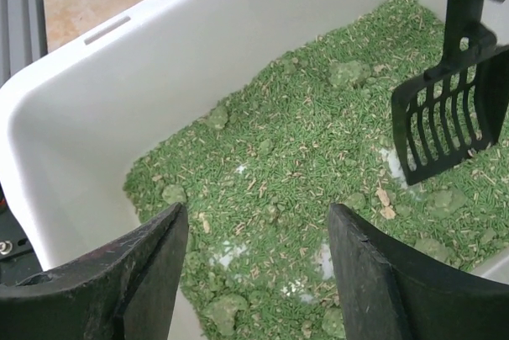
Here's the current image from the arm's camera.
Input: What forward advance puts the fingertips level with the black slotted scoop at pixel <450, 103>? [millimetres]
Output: 144
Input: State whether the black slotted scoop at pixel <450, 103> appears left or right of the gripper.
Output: right
